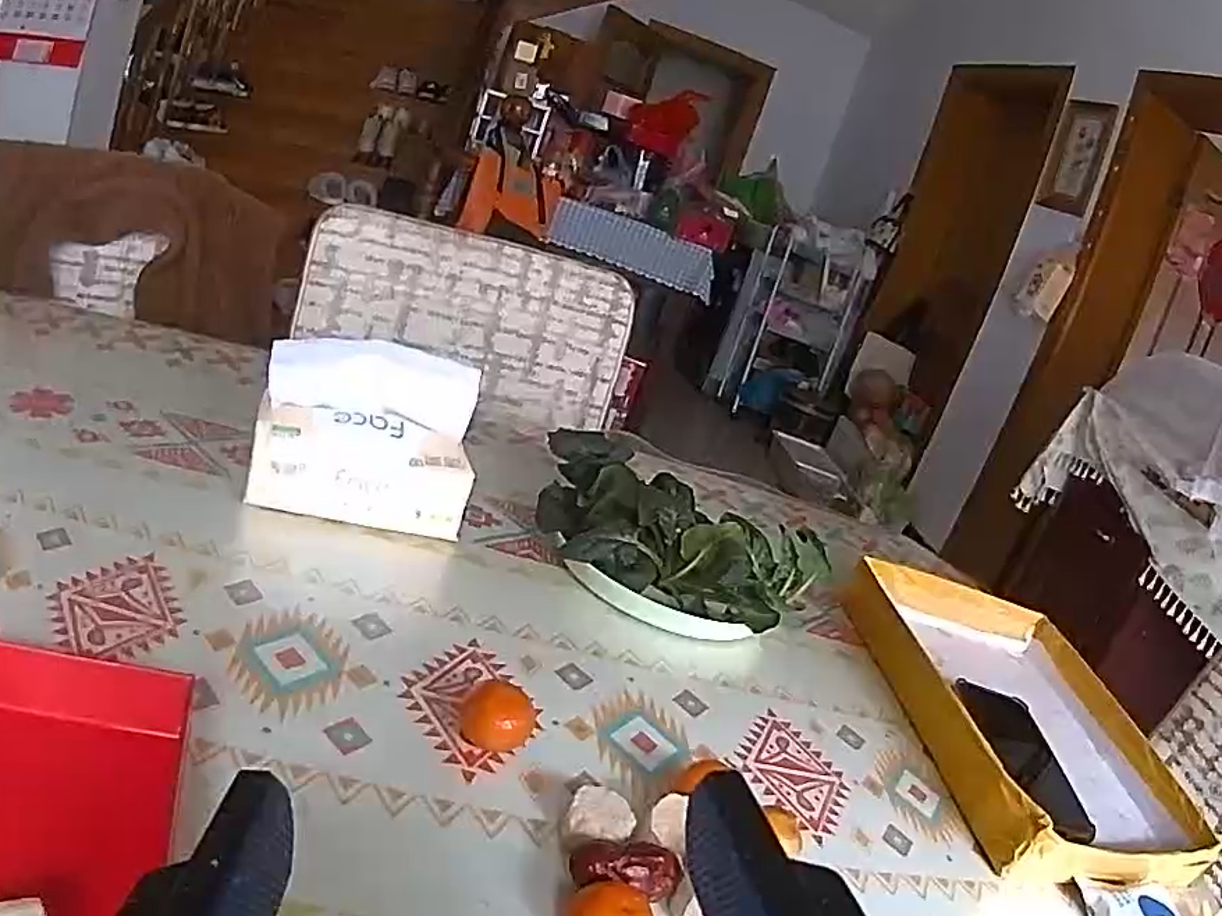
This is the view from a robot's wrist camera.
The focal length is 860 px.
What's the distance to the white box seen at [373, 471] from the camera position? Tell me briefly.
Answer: About 51.4 cm.
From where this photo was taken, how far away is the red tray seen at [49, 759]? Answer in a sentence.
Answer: I'd estimate 29.9 cm.
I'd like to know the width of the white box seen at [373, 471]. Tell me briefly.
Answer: About 6.9 cm, judging by the image.
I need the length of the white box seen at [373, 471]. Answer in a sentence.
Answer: It comes to about 13.5 cm.
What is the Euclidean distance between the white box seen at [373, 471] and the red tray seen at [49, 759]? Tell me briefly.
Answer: Close to 27.2 cm.
